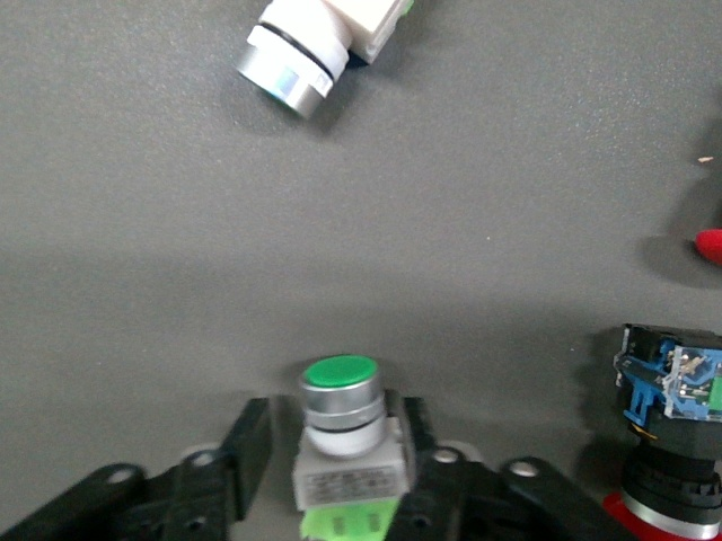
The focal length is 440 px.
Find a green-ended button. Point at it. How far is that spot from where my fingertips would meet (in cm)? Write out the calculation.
Where the fingertips would meet: at (336, 440), depth ≈ 16.4 cm
Green-ended button: at (342, 371), depth ≈ 14.1 cm
Forward = object depth - fingertip depth = 14.1 - 16.4 = -2.3 cm
Right of the fingertips ≈ 0.3 cm
Down from the fingertips ≈ -3.1 cm
Distance = √(forward² + right² + down²) = √((-2.3)² + 0.3² + (-3.1)²) = 3.9 cm
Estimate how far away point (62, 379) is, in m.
0.164
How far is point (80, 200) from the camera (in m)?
0.153
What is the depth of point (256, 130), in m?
0.150
